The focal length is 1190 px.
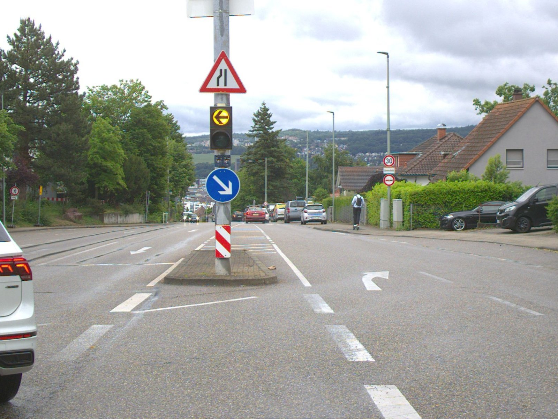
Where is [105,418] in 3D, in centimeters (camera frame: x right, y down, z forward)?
(-116, 139, 802)

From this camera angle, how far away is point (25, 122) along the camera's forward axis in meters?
73.9

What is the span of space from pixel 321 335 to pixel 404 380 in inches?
124

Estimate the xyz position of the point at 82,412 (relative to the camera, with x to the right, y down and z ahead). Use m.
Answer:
(-1.35, 1.38, 8.22)

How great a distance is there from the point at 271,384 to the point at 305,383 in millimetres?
320

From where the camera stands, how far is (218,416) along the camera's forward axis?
808 cm

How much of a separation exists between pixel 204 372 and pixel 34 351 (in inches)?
105

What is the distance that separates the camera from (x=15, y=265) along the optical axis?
24.8 ft

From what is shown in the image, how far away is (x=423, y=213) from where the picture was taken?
5661cm

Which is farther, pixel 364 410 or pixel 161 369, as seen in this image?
pixel 161 369

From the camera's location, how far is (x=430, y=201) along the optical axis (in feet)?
186

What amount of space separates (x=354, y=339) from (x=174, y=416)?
4.62 metres

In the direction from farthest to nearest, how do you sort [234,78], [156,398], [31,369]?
[234,78] → [156,398] → [31,369]

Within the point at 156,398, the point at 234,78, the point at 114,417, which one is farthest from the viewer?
the point at 234,78

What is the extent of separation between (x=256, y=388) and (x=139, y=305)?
280 inches

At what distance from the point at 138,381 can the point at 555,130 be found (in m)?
57.9

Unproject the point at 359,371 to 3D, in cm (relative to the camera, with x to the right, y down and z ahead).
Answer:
(69, 137, 1021)

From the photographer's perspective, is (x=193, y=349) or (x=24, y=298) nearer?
(x=24, y=298)

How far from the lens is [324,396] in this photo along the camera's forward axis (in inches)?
349

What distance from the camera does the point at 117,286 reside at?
64.5 ft

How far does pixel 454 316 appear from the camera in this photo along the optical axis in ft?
49.1

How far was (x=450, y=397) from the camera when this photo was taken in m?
8.99

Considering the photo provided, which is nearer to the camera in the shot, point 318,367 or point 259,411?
point 259,411
